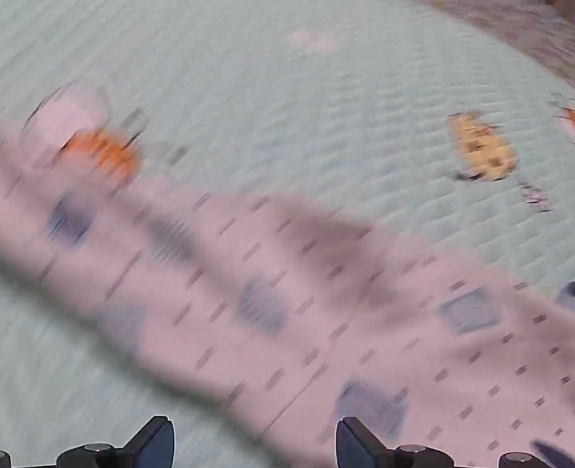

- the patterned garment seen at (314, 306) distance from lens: 22.5cm
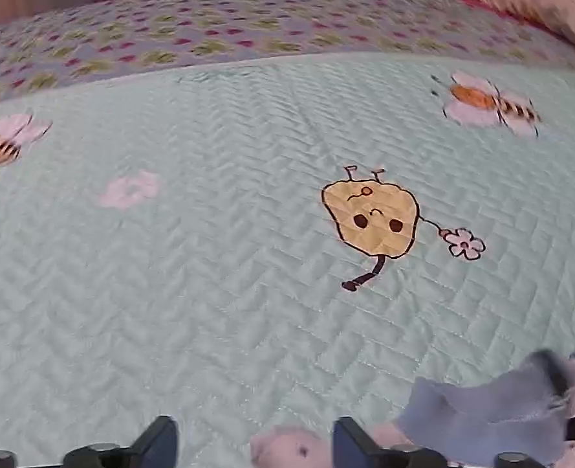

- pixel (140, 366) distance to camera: 23.3cm
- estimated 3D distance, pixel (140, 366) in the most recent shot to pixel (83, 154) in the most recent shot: 26.0cm
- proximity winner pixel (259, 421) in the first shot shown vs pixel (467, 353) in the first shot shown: pixel (259, 421) in the first shot shown
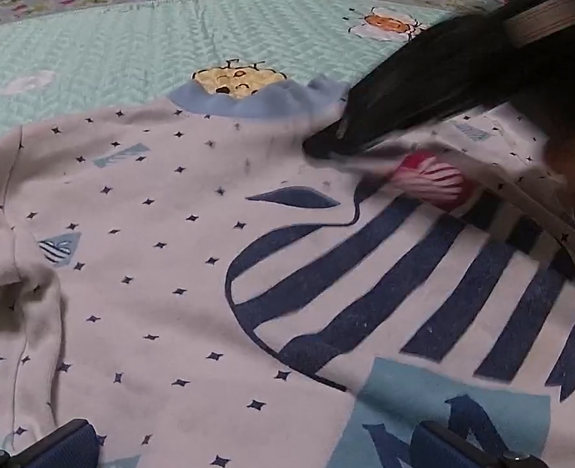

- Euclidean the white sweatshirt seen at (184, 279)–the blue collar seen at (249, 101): 15.7cm
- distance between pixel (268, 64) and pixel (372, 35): 16.9cm
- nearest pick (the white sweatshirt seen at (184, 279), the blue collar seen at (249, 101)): the white sweatshirt
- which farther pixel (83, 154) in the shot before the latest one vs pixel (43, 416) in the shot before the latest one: pixel (83, 154) in the shot before the latest one
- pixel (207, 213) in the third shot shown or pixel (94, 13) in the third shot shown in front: pixel (207, 213) in the third shot shown
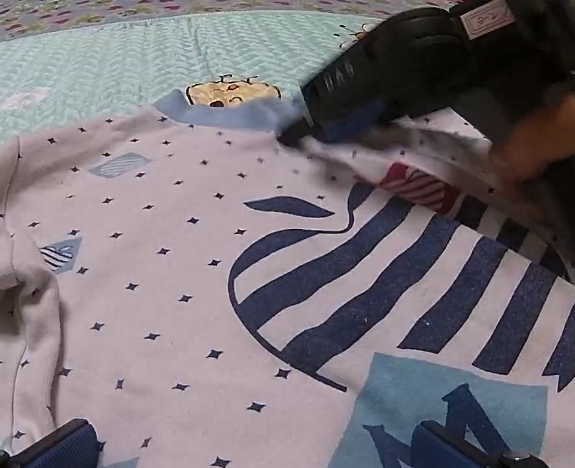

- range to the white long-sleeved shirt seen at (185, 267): 18.3cm
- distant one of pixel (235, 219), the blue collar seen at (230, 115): the blue collar seen at (230, 115)
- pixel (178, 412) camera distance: 13.0cm
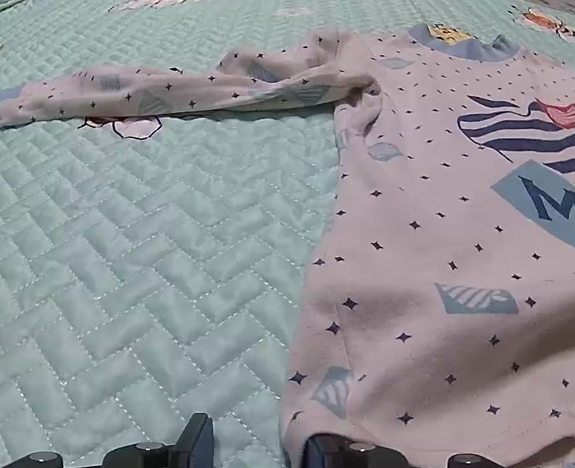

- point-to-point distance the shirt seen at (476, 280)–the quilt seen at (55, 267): 19.5cm
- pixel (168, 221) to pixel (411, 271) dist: 12.1cm
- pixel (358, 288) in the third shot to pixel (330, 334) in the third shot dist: 2.6cm
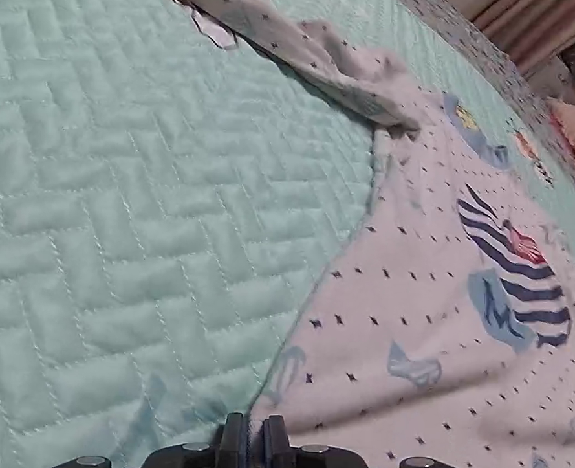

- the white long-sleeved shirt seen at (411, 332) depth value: 23.1cm
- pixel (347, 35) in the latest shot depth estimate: 46.1cm
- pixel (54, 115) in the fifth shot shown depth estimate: 33.8cm
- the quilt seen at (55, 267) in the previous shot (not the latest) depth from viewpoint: 21.6cm
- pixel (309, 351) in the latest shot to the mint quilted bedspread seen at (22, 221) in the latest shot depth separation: 4.1cm
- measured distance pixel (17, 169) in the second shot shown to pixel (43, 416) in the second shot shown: 28.3cm
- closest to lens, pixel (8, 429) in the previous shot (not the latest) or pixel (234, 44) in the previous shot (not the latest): pixel (8, 429) in the previous shot (not the latest)
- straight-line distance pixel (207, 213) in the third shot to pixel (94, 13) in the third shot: 49.7cm
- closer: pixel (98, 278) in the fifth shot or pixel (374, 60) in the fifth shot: pixel (98, 278) in the fifth shot
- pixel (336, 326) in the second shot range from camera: 25.7cm
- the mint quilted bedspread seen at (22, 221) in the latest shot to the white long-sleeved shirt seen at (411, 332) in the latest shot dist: 18.0cm
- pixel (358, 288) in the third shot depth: 18.0cm
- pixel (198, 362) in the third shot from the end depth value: 14.6cm
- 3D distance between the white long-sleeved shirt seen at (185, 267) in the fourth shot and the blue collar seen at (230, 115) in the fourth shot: 15.1cm
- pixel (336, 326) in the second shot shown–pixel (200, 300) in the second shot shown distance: 7.8cm
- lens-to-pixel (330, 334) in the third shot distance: 16.1cm
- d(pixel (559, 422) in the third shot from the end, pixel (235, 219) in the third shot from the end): 15.2cm
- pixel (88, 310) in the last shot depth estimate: 14.5cm
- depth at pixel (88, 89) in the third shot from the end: 37.4cm
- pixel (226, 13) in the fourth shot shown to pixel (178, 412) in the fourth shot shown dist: 64.1cm
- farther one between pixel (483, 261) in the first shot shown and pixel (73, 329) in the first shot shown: pixel (483, 261) in the first shot shown
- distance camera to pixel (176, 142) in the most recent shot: 21.5cm
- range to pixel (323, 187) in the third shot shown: 23.1cm
